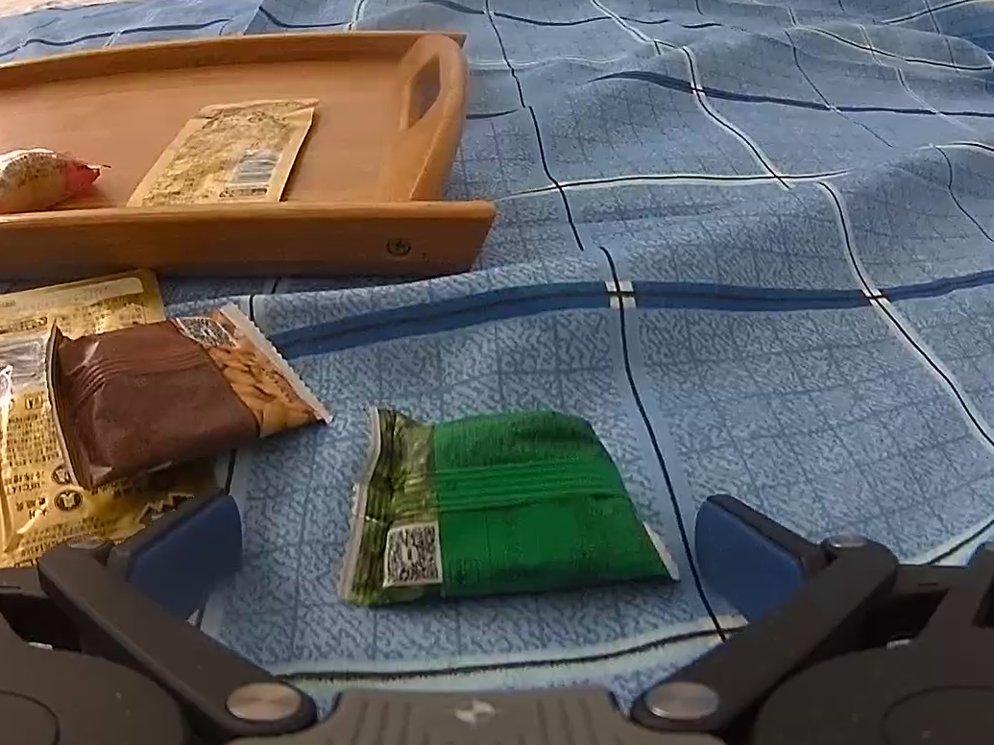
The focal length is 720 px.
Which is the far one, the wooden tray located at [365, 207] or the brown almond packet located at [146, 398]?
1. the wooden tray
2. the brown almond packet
1. the wooden tray
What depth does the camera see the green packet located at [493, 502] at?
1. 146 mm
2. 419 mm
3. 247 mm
1. 146 mm
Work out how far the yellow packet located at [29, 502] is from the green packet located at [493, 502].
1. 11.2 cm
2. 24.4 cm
1. 11.2 cm
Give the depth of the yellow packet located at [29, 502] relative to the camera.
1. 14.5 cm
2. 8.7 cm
1. 14.5 cm
